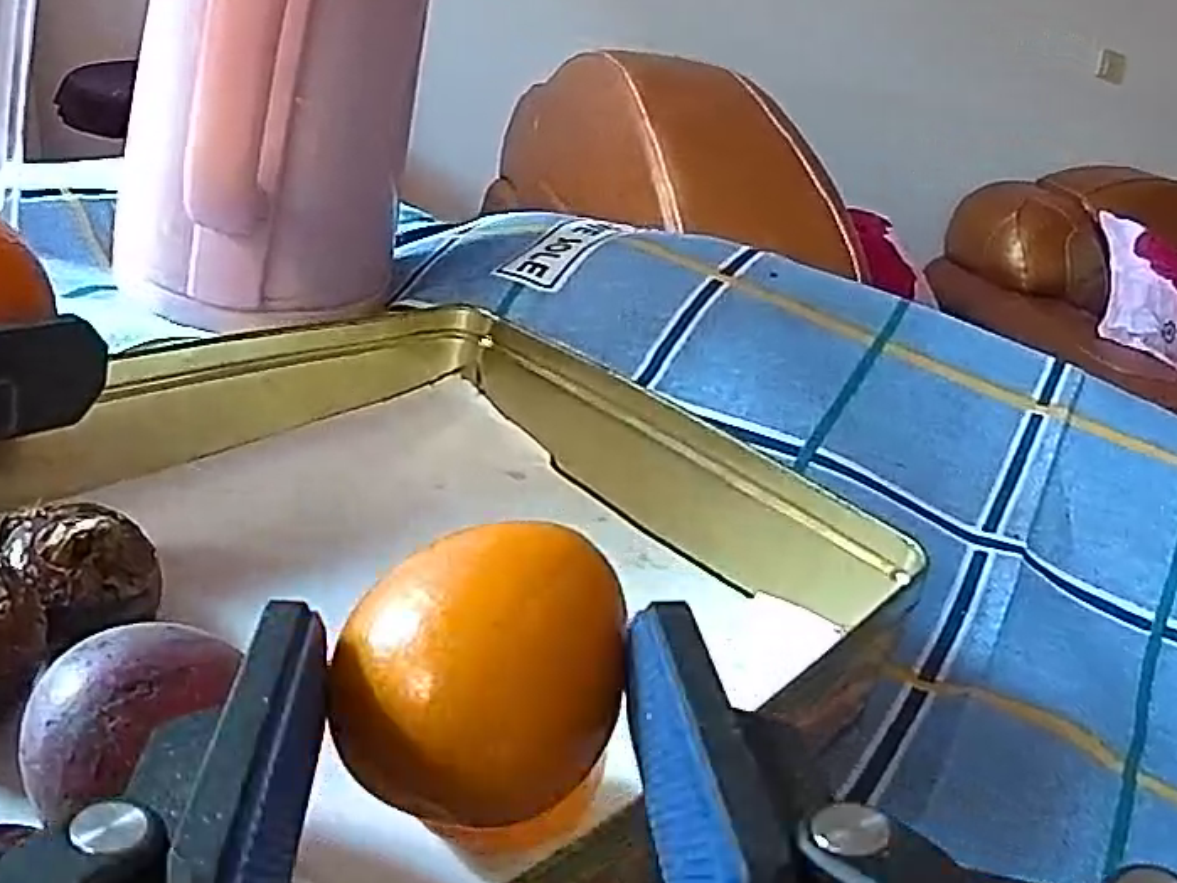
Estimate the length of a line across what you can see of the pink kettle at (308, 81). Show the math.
Actual span ≈ 12.5 cm
Edges: (140, 56), (415, 97)
Apparent span = √((415 - 140)² + (97 - 56)²) = 278 px
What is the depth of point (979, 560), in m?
0.333
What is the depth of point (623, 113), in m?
1.436
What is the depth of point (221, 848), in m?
0.077
